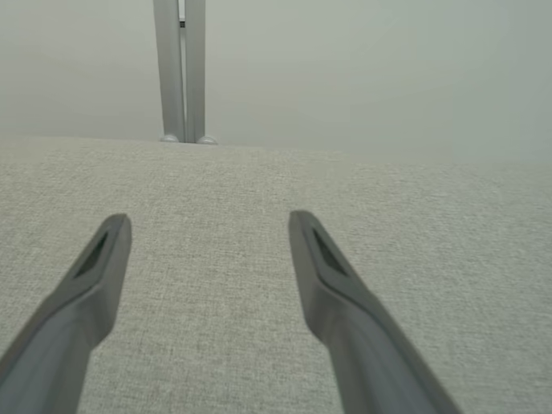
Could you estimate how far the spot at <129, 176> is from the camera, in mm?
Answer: The spot at <129, 176> sits about 306 millimeters away.
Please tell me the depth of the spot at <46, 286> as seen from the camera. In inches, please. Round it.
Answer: Maybe 8 inches.
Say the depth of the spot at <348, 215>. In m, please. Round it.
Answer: Looks like 0.29 meters.
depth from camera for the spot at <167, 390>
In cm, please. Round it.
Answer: It's about 17 centimeters away.
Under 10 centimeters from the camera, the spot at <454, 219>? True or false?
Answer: false
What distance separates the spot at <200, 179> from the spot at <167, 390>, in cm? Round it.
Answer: About 18 centimeters, straight-line.
